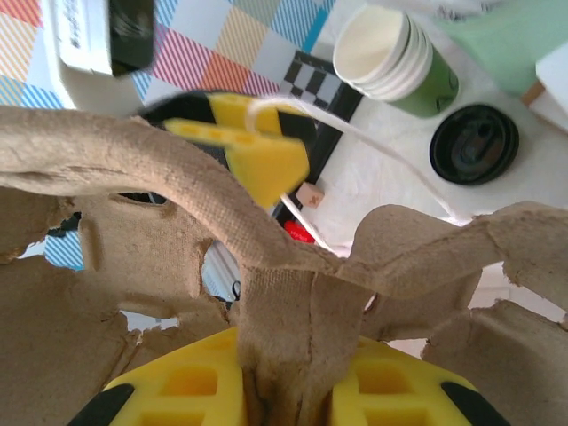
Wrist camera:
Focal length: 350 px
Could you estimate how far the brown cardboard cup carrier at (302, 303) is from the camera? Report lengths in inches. 2.6 inches.
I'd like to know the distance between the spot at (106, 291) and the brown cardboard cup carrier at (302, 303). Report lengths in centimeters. 8.9 centimeters.
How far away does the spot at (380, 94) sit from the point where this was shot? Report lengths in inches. 15.1 inches.
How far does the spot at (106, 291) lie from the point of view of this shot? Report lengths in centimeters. 12.4 centimeters.
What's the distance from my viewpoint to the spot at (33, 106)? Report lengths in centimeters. 55.1 centimeters.
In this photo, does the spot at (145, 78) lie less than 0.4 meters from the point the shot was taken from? No.
